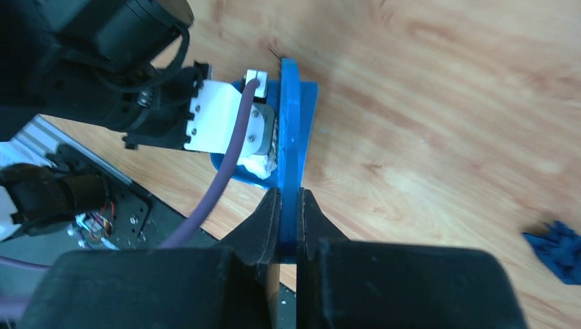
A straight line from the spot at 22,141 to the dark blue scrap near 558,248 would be 78.8 centimetres long.
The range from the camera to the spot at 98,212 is 47.3 centimetres.
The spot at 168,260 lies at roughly 3.4 centimetres from the camera.
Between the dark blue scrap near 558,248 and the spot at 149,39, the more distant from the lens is the dark blue scrap near 558,248.
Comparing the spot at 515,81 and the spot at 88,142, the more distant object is the spot at 88,142.
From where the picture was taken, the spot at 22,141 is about 51.6 centimetres away.
